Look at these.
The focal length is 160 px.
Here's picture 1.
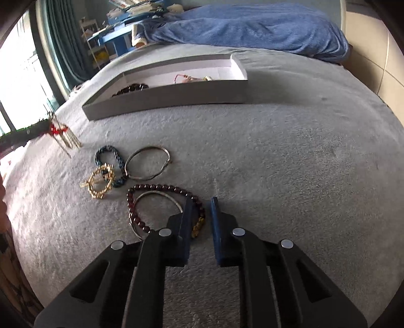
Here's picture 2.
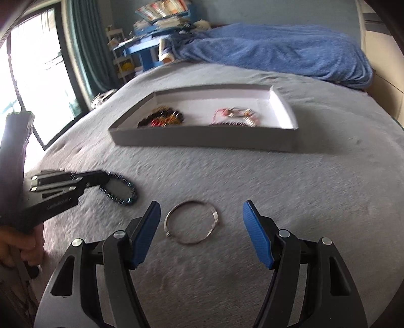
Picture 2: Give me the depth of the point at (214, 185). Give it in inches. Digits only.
6.5
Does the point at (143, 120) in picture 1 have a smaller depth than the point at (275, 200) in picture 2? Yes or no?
No.
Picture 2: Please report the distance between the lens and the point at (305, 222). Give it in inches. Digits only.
4.5
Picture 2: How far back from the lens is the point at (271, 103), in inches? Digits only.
11.4
